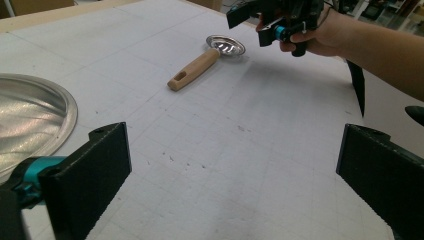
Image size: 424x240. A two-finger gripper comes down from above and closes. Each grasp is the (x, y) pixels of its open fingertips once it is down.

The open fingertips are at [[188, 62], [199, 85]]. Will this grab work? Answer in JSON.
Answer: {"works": false, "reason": "slips"}

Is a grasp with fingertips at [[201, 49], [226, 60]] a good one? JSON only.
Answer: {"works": false, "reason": "misses"}

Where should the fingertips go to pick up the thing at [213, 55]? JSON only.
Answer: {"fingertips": [[183, 64], [212, 76]]}

